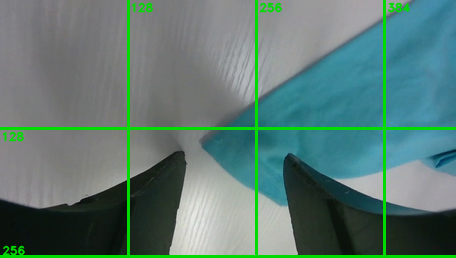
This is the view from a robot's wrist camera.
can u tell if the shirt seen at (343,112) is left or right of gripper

right

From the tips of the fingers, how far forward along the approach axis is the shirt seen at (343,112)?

37 millimetres

